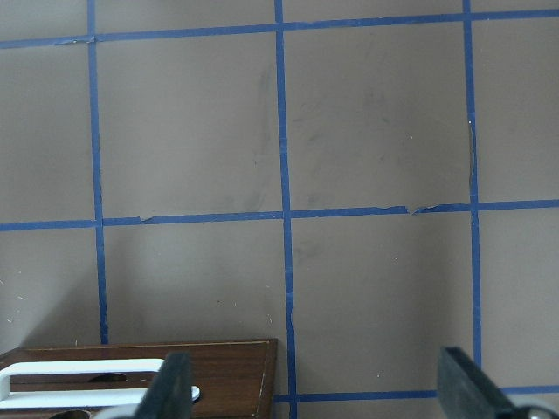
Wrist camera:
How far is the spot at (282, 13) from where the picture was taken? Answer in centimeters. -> 51.3 centimeters
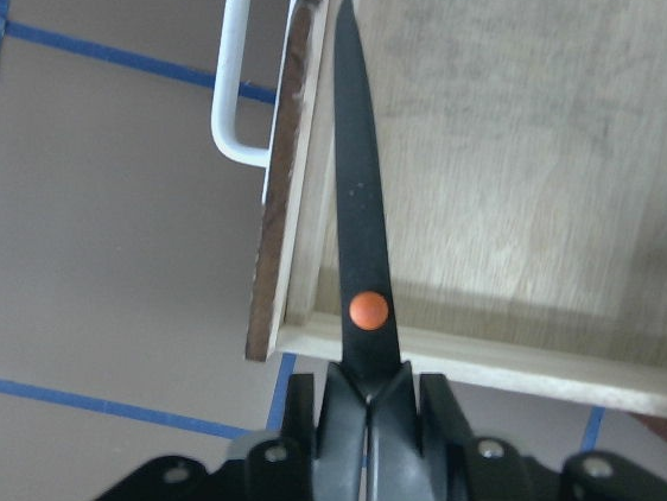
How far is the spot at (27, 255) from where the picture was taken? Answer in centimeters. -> 37.6 centimeters
